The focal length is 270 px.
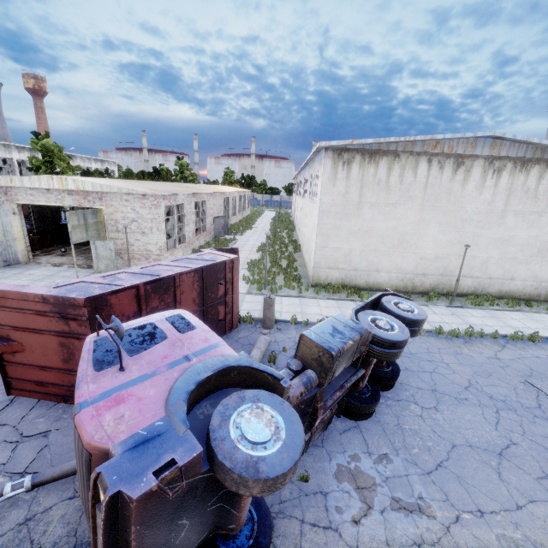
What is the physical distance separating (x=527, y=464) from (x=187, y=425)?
7.92 m

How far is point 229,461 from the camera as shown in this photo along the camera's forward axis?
10.3 ft

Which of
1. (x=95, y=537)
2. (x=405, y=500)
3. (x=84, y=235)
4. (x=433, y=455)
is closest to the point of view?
(x=95, y=537)

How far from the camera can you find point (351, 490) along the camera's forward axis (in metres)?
5.53

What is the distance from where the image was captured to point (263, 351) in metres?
9.48

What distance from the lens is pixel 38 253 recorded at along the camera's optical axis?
20781mm

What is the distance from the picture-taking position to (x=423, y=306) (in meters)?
15.1

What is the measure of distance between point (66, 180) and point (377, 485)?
20799mm

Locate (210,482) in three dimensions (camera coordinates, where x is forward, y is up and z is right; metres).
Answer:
(3.59, -2.73, -0.84)

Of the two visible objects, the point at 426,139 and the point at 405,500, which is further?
the point at 426,139

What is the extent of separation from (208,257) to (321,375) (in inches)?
255

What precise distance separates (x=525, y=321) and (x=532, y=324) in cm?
28

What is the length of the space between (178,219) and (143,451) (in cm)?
2811

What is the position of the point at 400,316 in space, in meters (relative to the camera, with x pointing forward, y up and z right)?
(7.37, -1.14, 3.40)

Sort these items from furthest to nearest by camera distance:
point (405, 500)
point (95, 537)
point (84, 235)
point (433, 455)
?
point (84, 235) > point (433, 455) > point (405, 500) > point (95, 537)

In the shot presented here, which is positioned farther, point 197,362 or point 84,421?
point 197,362

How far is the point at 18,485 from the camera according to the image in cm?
505

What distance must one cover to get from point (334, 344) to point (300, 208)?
90.3 ft

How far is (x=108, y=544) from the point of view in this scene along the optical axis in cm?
289

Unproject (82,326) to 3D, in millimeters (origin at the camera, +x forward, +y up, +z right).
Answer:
(6398, -1230, -4469)

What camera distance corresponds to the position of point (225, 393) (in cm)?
446

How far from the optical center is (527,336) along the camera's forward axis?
11.9m
